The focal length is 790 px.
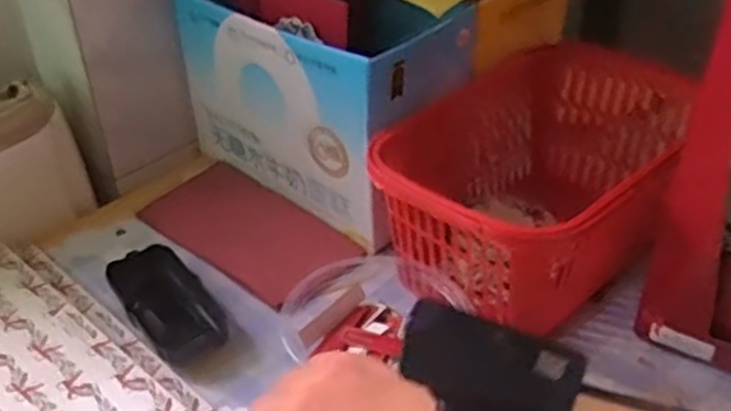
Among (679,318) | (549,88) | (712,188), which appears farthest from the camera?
(549,88)

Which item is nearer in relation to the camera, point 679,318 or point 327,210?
point 679,318

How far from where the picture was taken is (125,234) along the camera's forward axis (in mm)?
620

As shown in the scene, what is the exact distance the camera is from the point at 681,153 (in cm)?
45.5

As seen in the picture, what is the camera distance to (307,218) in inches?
24.75

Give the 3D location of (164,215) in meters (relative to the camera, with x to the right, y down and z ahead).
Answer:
(-0.167, 0.008, 0.640)

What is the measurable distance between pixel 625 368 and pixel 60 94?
1.580 feet

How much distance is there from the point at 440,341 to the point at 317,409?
0.068 m

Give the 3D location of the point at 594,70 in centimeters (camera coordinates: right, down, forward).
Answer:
(16.6, -9.9, 60.5)

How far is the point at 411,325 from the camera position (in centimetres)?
32.7

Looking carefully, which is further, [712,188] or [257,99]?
[257,99]

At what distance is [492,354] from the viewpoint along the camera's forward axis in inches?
12.55

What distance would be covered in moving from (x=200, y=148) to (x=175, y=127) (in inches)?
1.53

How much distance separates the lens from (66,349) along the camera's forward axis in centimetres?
49.4

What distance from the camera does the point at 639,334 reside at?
52.2 centimetres

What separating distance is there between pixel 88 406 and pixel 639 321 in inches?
13.78

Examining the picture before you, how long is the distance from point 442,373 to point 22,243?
16.13 inches

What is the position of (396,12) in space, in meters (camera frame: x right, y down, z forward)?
(0.019, -0.128, 0.531)

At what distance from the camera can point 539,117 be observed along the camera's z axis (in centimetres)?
63.9

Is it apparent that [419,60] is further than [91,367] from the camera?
Yes

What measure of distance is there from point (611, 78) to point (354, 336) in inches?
10.88

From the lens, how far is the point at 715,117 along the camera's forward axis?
0.425 m

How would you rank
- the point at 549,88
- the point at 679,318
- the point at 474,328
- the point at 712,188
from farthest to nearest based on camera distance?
the point at 549,88 > the point at 679,318 > the point at 712,188 > the point at 474,328
